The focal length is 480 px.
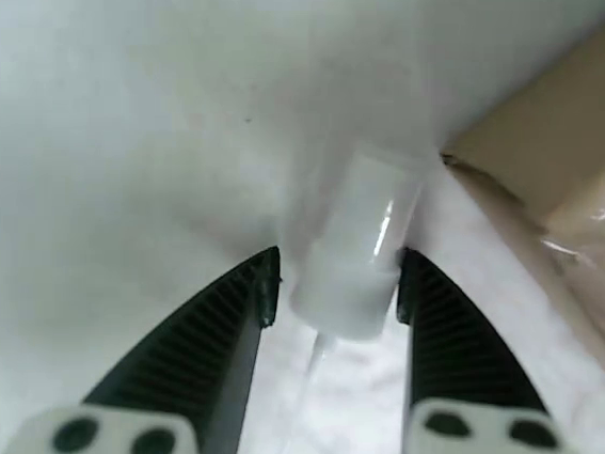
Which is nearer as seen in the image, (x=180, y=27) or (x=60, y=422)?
(x=60, y=422)

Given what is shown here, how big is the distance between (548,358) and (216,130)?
11.5 cm

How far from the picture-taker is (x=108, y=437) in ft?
0.239

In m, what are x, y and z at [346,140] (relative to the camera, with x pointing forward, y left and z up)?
(0.130, -0.012, 0.024)

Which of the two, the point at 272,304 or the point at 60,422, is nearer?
the point at 60,422

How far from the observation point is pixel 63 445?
2.81 inches

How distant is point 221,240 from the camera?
13.7 centimetres

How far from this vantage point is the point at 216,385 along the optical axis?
0.090 m

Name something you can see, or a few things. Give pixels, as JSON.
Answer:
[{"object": "cardboard box", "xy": [566, 141]}]

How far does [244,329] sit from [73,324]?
6.6 centimetres

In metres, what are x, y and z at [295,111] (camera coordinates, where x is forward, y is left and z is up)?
(0.128, 0.002, 0.031)

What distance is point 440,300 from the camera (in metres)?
0.111

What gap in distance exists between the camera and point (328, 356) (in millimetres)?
146

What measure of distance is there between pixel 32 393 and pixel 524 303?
14.9 cm

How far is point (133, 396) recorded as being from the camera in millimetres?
85

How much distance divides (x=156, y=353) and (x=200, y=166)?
55 millimetres

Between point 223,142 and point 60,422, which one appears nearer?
point 60,422

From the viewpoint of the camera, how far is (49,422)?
0.076m
